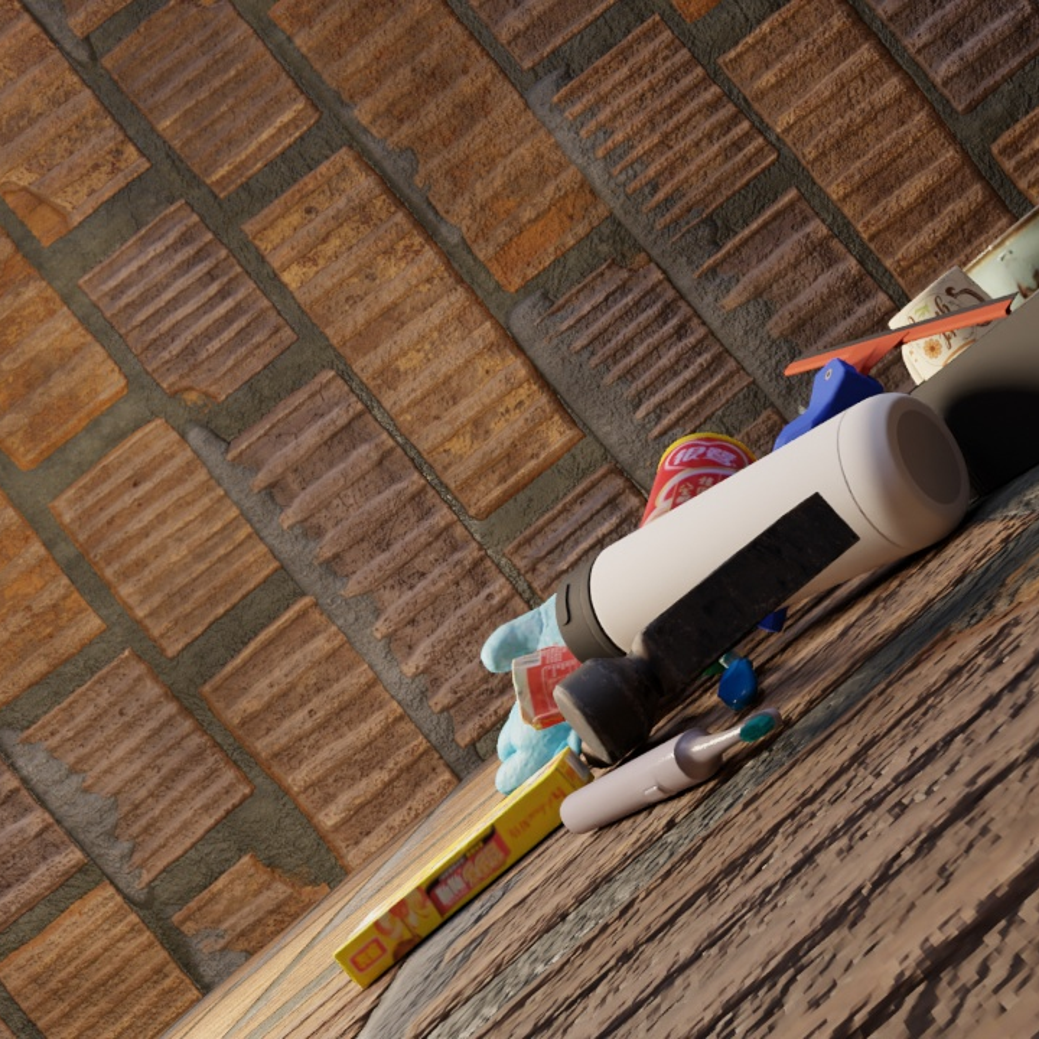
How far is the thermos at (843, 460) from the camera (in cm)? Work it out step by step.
Edge pixels: (574, 653), (956, 439)
True span parallel to the image plane ≈ 21.2 cm
Apparent span = √((956 - 574)² + (653 - 439)²) = 438 px
Focal length ≈ 1320 px
Depth = focal length · true span / apparent span = 1320 · 21.2 / 438 = 63.9 cm
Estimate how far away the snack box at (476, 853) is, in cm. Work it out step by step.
Edge pixels: (343, 970), (587, 765)
True span parallel to the image plane ≈ 17.2 cm
Apparent span = √((587 - 343)² + (970 - 765)²) = 319 px
Depth = focal length · true span / apparent span = 1320 · 17.2 / 319 = 71.2 cm
